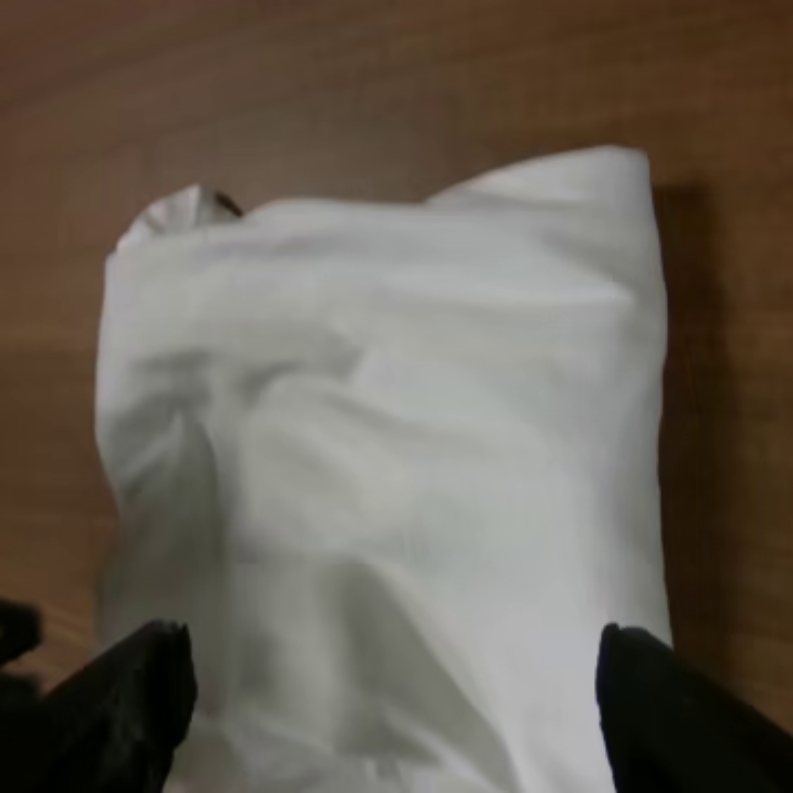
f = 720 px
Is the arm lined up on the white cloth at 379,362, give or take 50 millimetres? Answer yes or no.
Yes.
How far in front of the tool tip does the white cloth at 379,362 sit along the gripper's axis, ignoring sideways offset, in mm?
151 millimetres.
